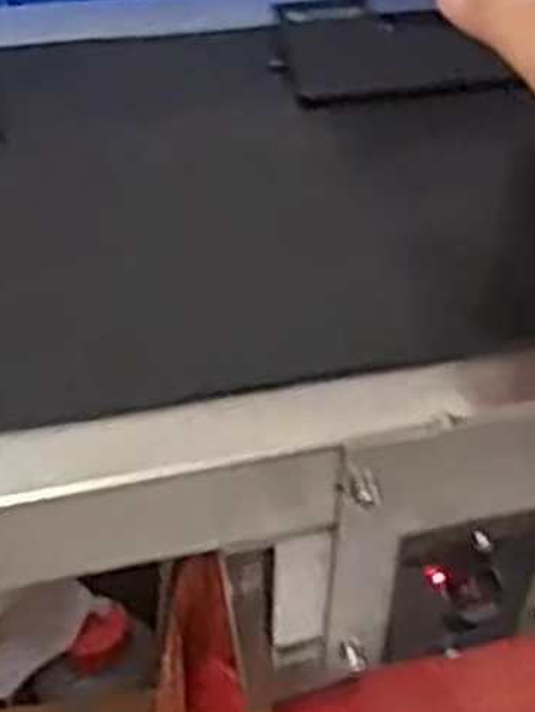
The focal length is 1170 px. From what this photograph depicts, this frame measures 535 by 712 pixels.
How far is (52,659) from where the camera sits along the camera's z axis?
0.85 metres

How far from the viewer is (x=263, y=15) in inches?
19.53

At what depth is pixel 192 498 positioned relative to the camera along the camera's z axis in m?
0.38

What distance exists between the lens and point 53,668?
0.85 metres

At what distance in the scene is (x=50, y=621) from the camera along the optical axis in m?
0.85

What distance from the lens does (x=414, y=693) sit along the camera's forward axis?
1075 mm

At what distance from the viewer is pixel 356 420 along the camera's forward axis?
37.4 cm

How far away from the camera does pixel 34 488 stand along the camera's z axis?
0.36 metres

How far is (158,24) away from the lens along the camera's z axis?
492 millimetres
